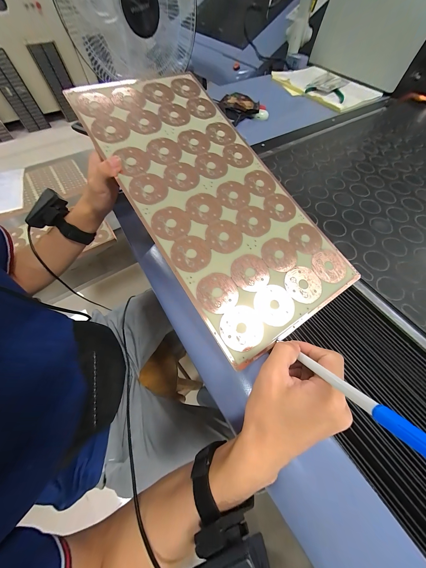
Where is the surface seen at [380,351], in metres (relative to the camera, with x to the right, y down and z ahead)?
(0.226, 0.092, 0.253)

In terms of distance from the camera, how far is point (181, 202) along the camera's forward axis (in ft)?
0.959

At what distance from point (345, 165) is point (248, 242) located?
1.198 ft

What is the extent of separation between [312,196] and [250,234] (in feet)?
0.672

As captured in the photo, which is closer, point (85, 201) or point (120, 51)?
point (85, 201)

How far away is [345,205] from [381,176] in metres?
0.154

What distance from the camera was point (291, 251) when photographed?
0.977 ft

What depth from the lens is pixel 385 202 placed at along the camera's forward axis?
0.389 m

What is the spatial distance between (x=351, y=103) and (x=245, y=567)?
997 millimetres

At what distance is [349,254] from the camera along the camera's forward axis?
1.066ft

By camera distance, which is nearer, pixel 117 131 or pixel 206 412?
pixel 117 131

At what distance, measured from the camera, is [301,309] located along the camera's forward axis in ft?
0.880

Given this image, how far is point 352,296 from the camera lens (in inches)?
11.22

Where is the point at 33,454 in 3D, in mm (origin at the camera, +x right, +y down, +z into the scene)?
(-178, 170, 186)

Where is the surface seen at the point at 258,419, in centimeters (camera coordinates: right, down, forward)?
(4.2, 12.5, 17.3)

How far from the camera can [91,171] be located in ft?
0.944

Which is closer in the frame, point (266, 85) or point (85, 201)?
point (85, 201)

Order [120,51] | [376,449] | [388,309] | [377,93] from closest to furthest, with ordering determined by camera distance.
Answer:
[376,449] < [388,309] < [377,93] < [120,51]

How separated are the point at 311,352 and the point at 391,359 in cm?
14.7

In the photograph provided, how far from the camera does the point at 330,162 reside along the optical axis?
1.480 feet

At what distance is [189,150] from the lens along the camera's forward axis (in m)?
0.324

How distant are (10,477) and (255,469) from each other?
21.3 cm

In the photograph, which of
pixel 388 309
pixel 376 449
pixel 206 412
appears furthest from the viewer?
pixel 206 412
